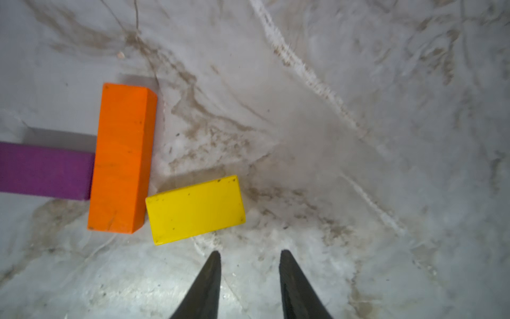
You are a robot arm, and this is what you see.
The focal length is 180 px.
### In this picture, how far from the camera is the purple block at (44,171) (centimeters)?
11.1 centimeters

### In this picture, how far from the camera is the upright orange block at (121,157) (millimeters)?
114 millimeters

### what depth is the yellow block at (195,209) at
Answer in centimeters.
11.7 centimeters

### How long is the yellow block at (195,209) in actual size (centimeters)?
6.1 centimeters

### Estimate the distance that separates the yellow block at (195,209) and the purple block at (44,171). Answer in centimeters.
9.5 centimeters

